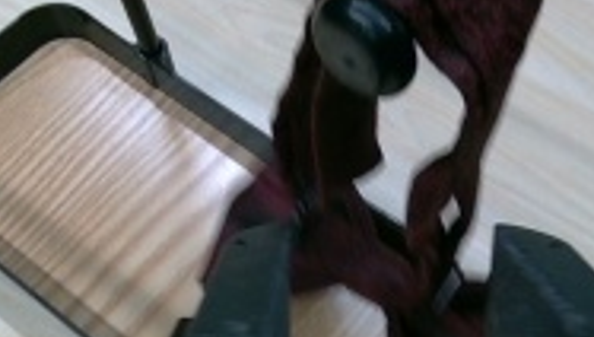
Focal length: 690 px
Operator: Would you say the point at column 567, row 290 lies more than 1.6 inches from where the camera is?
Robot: yes
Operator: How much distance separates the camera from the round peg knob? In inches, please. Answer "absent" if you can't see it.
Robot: about 3.1 inches
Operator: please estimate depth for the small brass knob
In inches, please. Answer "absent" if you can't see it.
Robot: absent
